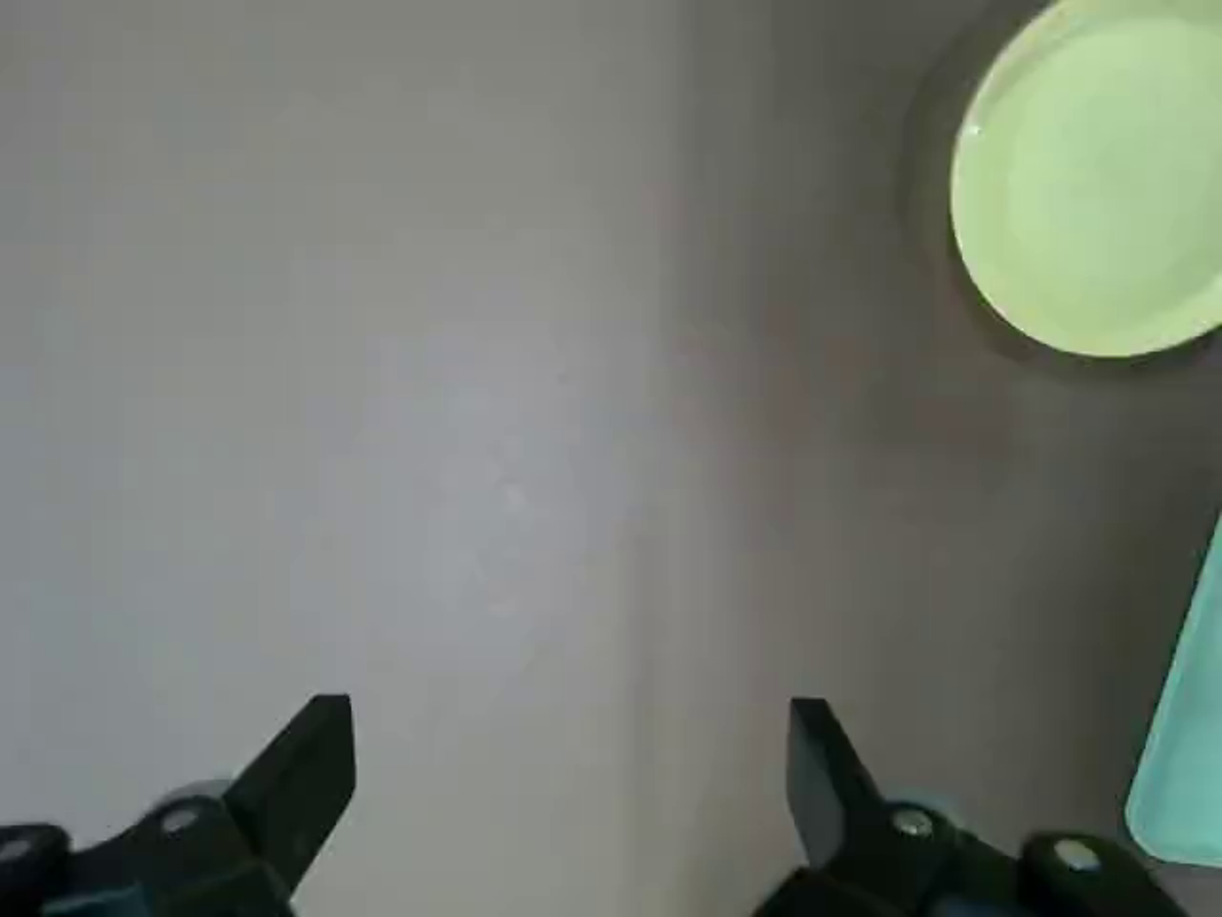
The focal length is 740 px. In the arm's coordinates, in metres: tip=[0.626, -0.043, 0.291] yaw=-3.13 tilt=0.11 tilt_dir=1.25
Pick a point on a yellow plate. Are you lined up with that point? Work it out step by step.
Yellow plate: pixel (1089, 151)
Spot straight below the gripper: (625, 442)
Offset right in the picture ≈ 0.244 m
Offset up in the picture ≈ 0.157 m
Picture right, in the arm's axes = (cos(yaw), sin(yaw)) = (cos(-3.13), sin(-3.13)) = (-1.000, -0.012)
Picture up, in the arm's axes = (-sin(yaw), cos(yaw)) = (0.012, -1.000)
Move = offset right × picture right + offset up × picture up = 0.244 × (-1.000, -0.012) + 0.157 × (0.012, -1.000) = (-0.242, -0.160) m
Target = tip + move = (0.626, -0.043) + (-0.242, -0.160) = (0.384, -0.203) m
Distance to move = √((-0.242)² + (-0.160)²) = 0.290 m
Lined up (within 0.02 m)? 0.290 ≥ 0.02, so no
